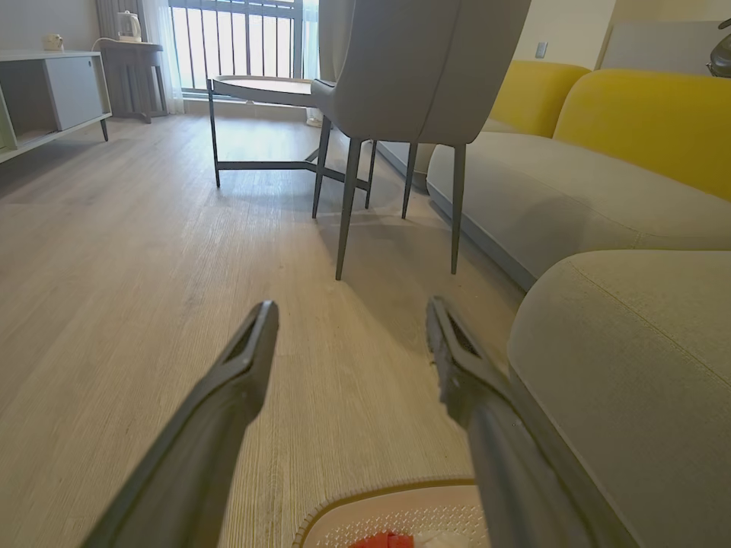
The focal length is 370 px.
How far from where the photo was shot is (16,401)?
0.674 meters

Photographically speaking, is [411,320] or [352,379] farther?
[411,320]

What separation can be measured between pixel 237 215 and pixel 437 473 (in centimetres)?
123.3

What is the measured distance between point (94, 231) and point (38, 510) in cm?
104.1

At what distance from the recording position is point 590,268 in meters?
0.584

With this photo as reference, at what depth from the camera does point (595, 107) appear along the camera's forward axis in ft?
5.343

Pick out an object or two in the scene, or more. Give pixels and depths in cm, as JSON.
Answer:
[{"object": "small table", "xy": [258, 87], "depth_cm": 141.2}, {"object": "grey chair", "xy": [409, 76], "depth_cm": 85.9}]

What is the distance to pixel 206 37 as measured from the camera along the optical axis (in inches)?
133.67

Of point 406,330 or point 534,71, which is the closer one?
point 406,330

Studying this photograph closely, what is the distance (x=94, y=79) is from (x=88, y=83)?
0.119 metres

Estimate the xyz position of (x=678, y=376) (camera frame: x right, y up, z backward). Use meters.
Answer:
(0.358, -0.118, -0.419)

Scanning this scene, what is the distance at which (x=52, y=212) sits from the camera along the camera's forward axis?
1.404 m

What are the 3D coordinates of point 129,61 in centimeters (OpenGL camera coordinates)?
(-198.6, 178.9, -296.2)

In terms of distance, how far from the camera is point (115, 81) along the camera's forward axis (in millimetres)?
3024

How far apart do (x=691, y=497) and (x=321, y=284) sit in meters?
0.896

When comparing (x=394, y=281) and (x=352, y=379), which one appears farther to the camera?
(x=394, y=281)

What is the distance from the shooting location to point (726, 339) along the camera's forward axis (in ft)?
1.369

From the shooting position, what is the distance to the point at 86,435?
63.1cm
